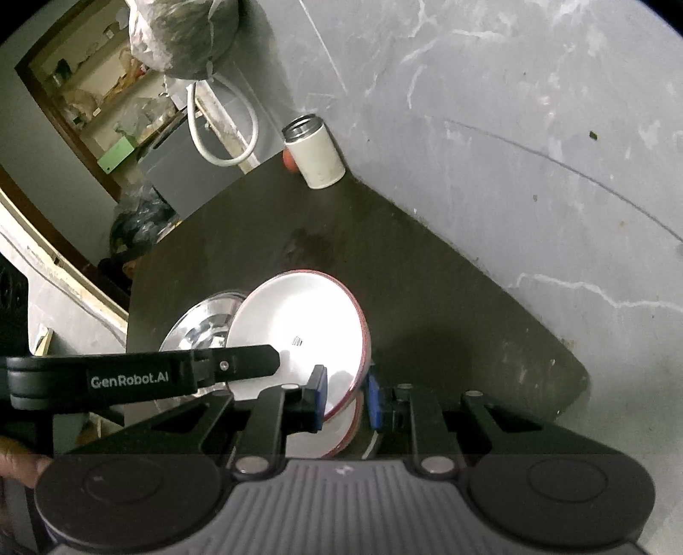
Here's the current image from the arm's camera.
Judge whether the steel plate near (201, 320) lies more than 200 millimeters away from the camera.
yes
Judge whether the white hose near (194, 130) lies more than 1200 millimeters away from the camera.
no
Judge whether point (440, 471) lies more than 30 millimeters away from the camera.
yes
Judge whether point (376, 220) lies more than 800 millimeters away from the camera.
no
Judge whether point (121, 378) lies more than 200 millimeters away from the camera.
no
